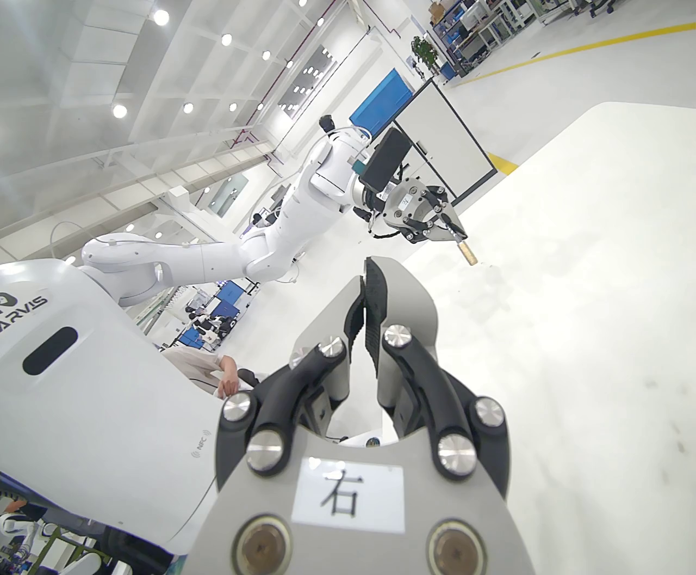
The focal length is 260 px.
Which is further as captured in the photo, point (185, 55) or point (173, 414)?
point (185, 55)

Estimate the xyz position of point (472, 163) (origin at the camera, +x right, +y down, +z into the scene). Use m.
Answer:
(1.019, -0.987, 2.150)

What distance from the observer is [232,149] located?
6.112m

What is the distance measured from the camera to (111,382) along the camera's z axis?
0.311 meters

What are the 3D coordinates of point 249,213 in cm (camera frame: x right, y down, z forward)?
(-235.3, -152.5, 583.8)

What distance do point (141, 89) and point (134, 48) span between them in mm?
677

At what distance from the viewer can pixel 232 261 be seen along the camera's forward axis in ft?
1.806

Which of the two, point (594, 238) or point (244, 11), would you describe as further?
point (244, 11)

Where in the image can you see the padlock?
(467, 251)

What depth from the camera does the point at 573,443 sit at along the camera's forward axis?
0.683 ft

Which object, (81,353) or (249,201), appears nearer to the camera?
(81,353)

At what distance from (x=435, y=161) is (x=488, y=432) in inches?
95.60

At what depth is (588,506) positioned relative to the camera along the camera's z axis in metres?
0.174

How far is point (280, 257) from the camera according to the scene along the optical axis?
0.555 metres

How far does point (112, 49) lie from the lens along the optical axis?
2.590 meters

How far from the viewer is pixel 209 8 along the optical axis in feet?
10.558

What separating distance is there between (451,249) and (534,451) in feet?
1.280

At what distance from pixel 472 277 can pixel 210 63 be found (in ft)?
18.957
